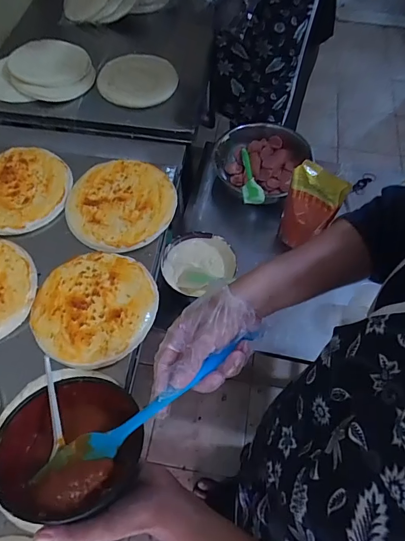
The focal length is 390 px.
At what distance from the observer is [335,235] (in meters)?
0.426

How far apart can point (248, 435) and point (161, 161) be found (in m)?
0.897

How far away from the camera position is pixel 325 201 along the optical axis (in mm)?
796

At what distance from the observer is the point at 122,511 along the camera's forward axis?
361mm

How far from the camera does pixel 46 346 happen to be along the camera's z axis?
0.597 m

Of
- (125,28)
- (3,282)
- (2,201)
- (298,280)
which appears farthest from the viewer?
(125,28)

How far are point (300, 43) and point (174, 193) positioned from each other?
0.627m

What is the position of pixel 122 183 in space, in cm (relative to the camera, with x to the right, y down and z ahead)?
(-15.2, -16.6, 74.1)

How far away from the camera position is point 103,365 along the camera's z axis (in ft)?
1.913

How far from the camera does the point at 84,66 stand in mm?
1030

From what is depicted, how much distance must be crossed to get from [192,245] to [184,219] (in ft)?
0.496

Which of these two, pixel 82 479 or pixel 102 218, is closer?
pixel 82 479

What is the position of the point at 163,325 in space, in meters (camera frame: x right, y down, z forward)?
(-0.086, 0.121, 0.854)

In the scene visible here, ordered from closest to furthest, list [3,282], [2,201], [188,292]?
[3,282], [2,201], [188,292]

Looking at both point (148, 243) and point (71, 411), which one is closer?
point (71, 411)

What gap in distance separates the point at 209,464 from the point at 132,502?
952 millimetres

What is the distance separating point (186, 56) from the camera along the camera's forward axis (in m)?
1.162

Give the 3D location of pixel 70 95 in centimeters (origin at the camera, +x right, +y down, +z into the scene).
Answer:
(-33.6, -44.4, 98.6)

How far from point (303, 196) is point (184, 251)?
0.286m

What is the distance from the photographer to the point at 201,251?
888 millimetres

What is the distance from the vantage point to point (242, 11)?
0.800m

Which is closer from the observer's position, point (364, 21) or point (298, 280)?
point (298, 280)

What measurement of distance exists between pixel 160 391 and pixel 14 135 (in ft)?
2.766
